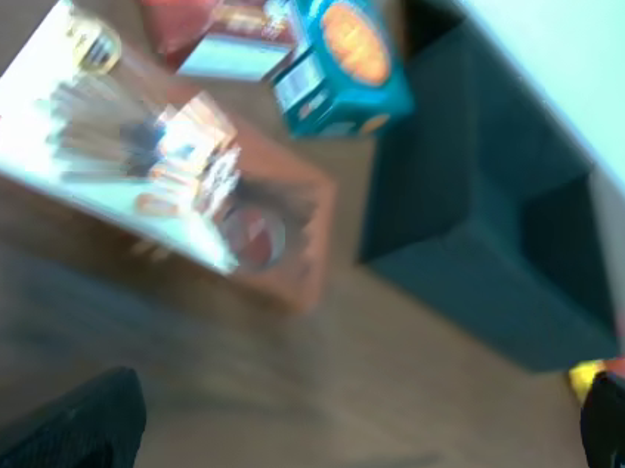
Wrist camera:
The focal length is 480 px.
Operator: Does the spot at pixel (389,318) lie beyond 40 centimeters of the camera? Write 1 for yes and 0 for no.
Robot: 0
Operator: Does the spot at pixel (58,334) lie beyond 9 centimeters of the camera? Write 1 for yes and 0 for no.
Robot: 1
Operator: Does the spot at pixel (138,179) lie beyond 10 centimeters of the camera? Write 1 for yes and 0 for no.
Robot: 1
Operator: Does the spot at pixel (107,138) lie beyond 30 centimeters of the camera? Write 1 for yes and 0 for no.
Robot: 0
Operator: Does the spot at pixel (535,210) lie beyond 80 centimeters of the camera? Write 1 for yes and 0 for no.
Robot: 0
